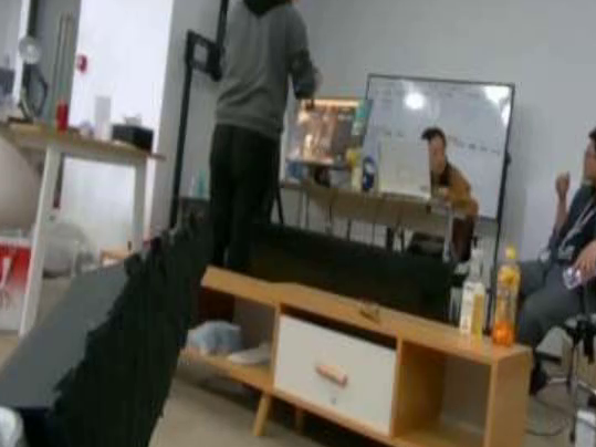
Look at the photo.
**What's the depth of the spot at pixel x=474, y=168 in this frame, in cm? Reply in plain English.**
The range from the camera to the spot at pixel x=474, y=168 is 451 cm.

**What's the depth of the spot at pixel x=523, y=160 in this frame, in cm? Reply in plain English.**
The range from the camera to the spot at pixel x=523, y=160 is 436 cm.

**What's the depth of the spot at pixel x=554, y=294 in this frame, in cm? Reply in plain English.**
The range from the camera to the spot at pixel x=554, y=294 is 240 cm.

**What's the depth of the spot at pixel x=400, y=191 in this frame, in cm? Reply in plain English.**
The range from the camera to the spot at pixel x=400, y=191 is 300 cm.

**What's the depth of the spot at pixel x=121, y=139 in this frame, in cm? Reply in plain English.**
The range from the camera to the spot at pixel x=121, y=139 is 312 cm.

**What's the depth of the spot at pixel x=77, y=222 in this frame, in cm? Reply in plain English.**
The range from the camera to the spot at pixel x=77, y=222 is 468 cm.

**Camera-to-spot at pixel x=410, y=300 range, in cm? Reply in plain English.**
The spot at pixel x=410, y=300 is at a depth of 178 cm.

